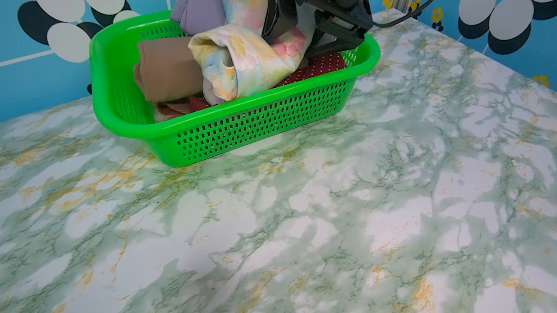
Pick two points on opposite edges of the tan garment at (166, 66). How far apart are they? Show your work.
Physical span ≈ 7.9 cm
Edge pixels: (163, 38), (171, 100)
Apparent span = √((171 - 163)² + (100 - 38)²) = 63 px
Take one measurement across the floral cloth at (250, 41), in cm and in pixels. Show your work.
Physical span ≈ 10.2 cm
Edge pixels: (220, 27), (299, 65)
Apparent span = √((299 - 220)² + (65 - 27)²) = 88 px
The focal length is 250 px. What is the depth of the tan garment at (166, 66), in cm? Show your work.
Depth = focal length × physical span / apparent span = 250 × 7.9 / 63 = 31.3 cm
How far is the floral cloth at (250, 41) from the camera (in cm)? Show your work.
Depth = focal length × physical span / apparent span = 250 × 10.2 / 88 = 29.0 cm
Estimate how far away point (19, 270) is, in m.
0.270
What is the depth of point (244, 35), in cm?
29.8
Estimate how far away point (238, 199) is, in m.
0.329
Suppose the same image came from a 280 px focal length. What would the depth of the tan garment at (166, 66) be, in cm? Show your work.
Depth = focal length × physical span / apparent span = 280 × 7.9 / 63 = 35.1 cm
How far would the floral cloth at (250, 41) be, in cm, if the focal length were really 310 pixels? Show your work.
Depth = focal length × physical span / apparent span = 310 × 10.2 / 88 = 35.9 cm
